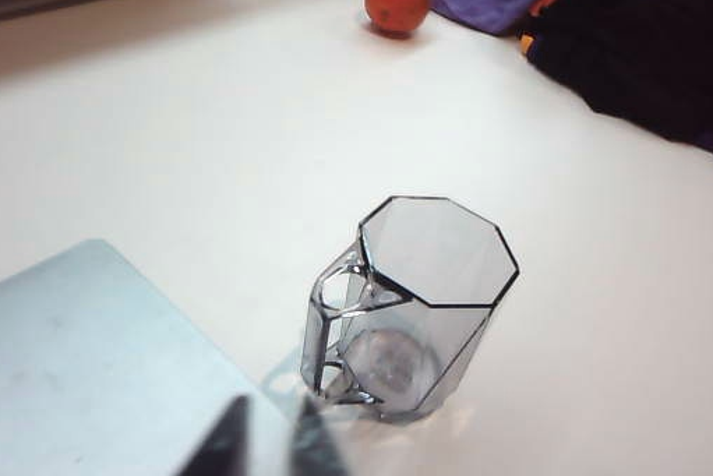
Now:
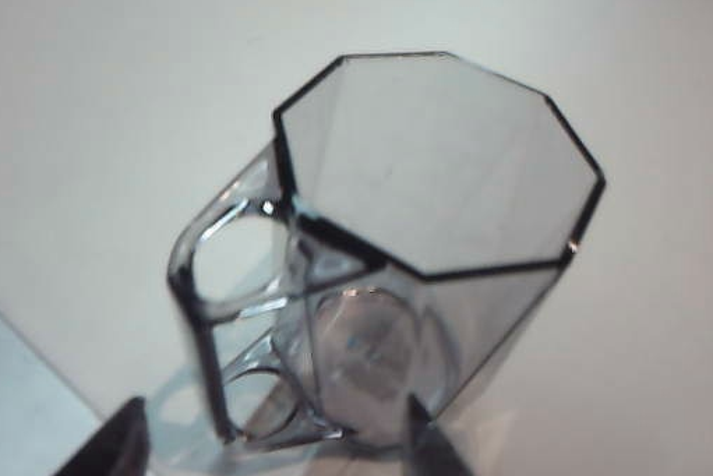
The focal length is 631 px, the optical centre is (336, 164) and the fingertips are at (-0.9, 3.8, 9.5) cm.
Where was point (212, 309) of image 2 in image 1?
[331, 312]
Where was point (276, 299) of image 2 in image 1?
[359, 311]
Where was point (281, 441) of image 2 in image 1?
[343, 400]
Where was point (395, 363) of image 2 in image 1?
[404, 372]
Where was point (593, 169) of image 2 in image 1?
[515, 266]
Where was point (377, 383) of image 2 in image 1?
[394, 382]
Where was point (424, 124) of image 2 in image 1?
[432, 235]
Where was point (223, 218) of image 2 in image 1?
[336, 272]
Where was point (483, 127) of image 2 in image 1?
[464, 239]
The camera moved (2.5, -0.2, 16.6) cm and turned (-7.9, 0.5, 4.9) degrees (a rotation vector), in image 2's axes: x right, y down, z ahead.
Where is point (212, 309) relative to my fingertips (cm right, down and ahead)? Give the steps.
Match in image 1: (331, 312)
Lens distortion: small
Corrected for the turn = (331, 312) rotated by (7.9, -0.5, -4.9) degrees = (334, 223)
Shift in x = 334 - 212 = 122 px
Pixels from centre = 334 - 336 = -2 px
Depth = (focal length × move right - pixels from centre × move ahead) / shift = (631 × 2.5 - (-2) × 16.6) / 122 = (1577.5 - (-33.2)) / 122 = 1610.7 / 122 = 13.2 cm
Right of the camera = (x - centre x) × depth / focal length = (212 - 336) × 13.2 / 631 = -2.6 cm
Down from the camera = (y - centre y) × depth / focal length = (309 - 164) × 13.2 / 631 = 3.0 cm
From the fingertips = (right, down, depth) - fingertips = (-2.6, 3.0, 13.2) - (-0.9, 3.8, 9.5) = (-1.7, -0.8, 3.7) cm
If I closed now, would that point be between the fingertips? no
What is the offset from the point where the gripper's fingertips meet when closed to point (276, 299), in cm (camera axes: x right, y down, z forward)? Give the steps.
Match in image 1: (359, 311)
Lens distortion: small
Corrected for the turn = (359, 311) rotated by (7.9, -0.5, -4.9) degrees = (362, 219)
Shift in x = 362 - 276 = 86 px
Pixels from centre = 362 - 336 = 26 px
Depth = (focal length × move right - pixels from centre × move ahead) / shift = (631 × 2.5 - 26 × 16.6) / 86 = (1577.5 - 431.6) / 86 = 1145.9 / 86 = 13.3 cm
Right of the camera = (x - centre x) × depth / focal length = (276 - 336) × 13.3 / 631 = -1.3 cm
Down from the camera = (y - centre y) × depth / focal length = (299 - 164) × 13.3 / 631 = 2.8 cm
From the fingertips = (right, down, depth) - fingertips = (-1.3, 2.8, 13.3) - (-0.9, 3.8, 9.5) = (-0.4, -1.0, 3.8) cm
If I closed now, would that point be between the fingertips? no
